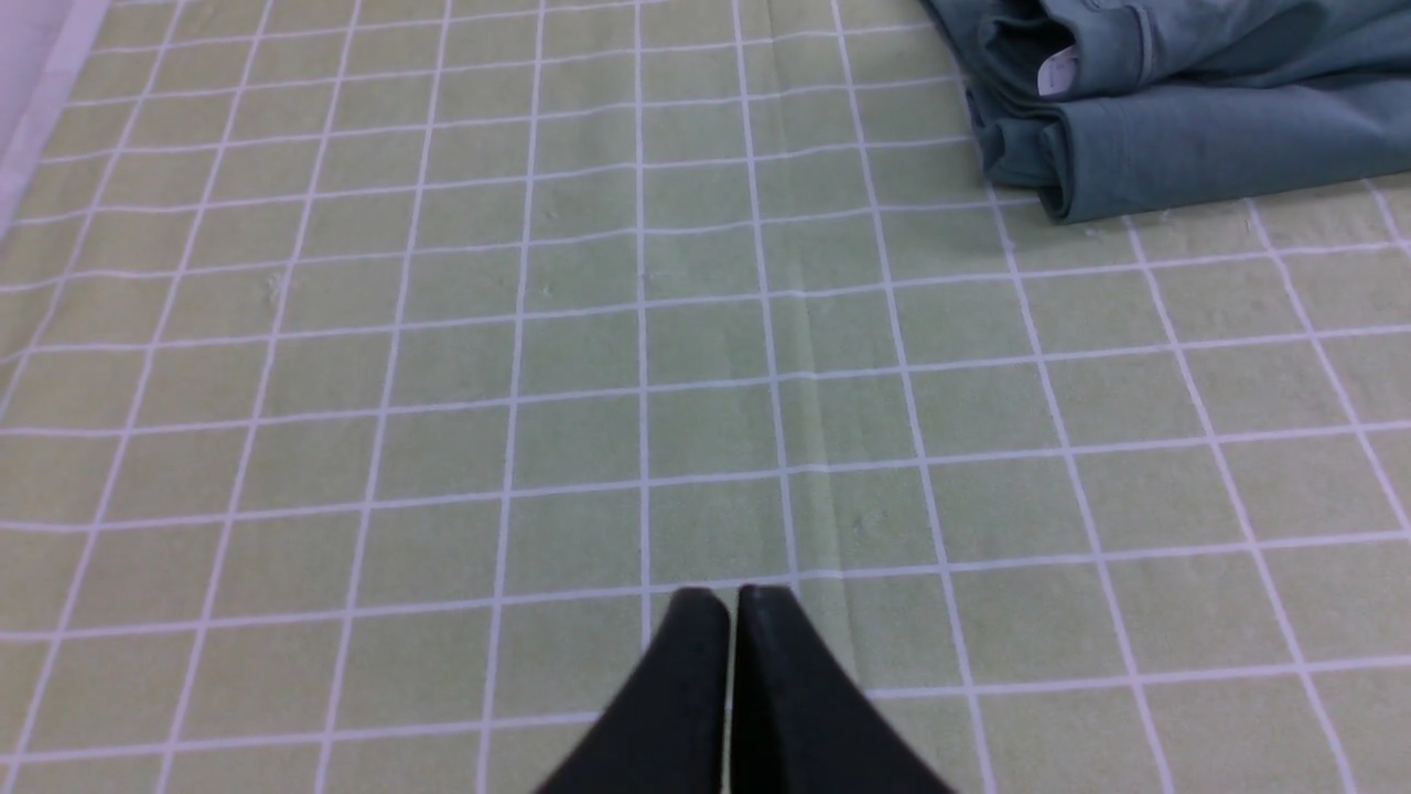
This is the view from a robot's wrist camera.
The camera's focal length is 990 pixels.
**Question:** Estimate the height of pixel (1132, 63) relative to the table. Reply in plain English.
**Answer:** It's 1.8 inches up.

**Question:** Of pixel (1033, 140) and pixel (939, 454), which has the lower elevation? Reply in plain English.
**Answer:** It's pixel (939, 454).

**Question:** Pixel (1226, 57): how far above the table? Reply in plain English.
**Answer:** Its height is 1.5 inches.

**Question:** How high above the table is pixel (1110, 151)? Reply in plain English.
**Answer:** It's 1.3 inches up.

